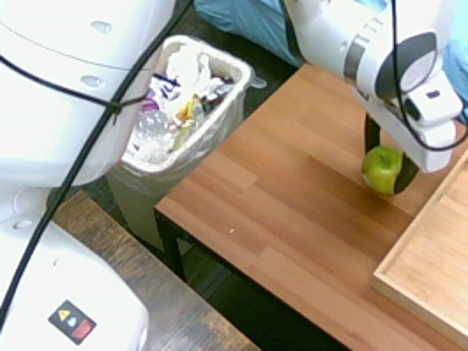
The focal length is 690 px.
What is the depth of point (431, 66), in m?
0.85
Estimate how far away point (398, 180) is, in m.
1.02
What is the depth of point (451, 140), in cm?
91.3
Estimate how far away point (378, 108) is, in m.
1.01
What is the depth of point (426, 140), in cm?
90.1
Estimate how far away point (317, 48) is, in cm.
84.8
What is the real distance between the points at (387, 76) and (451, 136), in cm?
16.9
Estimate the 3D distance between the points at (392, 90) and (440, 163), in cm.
16.8
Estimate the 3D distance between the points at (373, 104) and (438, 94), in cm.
13.2
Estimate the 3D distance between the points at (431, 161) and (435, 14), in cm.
20.1
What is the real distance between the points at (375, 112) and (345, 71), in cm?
20.2
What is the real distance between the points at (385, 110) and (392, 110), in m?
0.01
